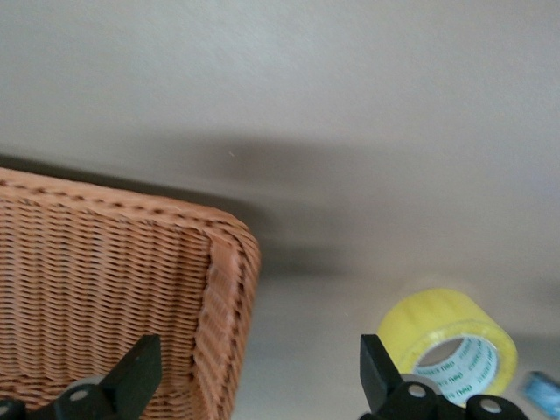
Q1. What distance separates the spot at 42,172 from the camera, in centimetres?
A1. Maybe 24.9 cm.

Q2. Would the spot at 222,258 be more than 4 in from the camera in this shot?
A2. Yes

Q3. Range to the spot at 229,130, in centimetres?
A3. Estimated at 24.9 cm.

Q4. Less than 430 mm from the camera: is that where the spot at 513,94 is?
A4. Yes

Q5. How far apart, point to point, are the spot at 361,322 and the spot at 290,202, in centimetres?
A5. They're about 13.8 cm apart.

